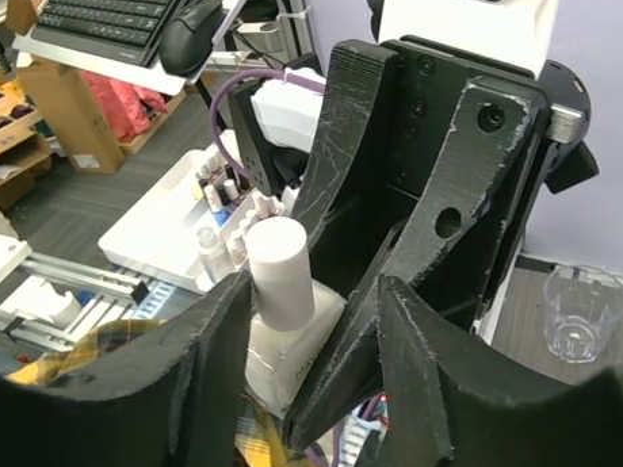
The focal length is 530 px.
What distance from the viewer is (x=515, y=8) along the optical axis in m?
0.16

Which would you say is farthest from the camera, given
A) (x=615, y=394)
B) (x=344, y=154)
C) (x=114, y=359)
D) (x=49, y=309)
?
(x=49, y=309)

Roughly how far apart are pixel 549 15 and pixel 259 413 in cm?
47.1

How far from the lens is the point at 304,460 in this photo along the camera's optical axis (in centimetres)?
55.2

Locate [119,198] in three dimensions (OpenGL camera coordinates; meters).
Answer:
(-0.884, 0.163, -2.456)

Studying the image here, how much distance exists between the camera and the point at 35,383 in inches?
24.43

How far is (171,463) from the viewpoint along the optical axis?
0.07 m

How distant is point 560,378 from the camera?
596 mm

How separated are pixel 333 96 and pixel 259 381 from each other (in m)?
0.09

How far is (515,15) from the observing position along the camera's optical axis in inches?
6.29

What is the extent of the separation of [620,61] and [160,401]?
625 mm

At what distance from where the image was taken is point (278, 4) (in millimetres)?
651

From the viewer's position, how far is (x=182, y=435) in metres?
0.07

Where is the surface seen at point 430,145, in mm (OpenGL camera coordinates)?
(40, 30, -178)

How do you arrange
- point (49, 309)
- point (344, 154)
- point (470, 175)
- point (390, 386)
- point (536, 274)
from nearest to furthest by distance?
1. point (390, 386)
2. point (470, 175)
3. point (344, 154)
4. point (536, 274)
5. point (49, 309)

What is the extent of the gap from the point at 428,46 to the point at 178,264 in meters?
0.68

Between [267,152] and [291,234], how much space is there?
38.1 centimetres

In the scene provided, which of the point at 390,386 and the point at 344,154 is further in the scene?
the point at 344,154

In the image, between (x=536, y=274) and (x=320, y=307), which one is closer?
(x=320, y=307)

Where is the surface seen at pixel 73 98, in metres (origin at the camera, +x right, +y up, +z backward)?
(-1.055, 0.602, -2.347)

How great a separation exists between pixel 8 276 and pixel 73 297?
0.533 ft

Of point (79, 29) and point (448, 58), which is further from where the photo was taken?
point (79, 29)

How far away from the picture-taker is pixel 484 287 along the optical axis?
183 millimetres
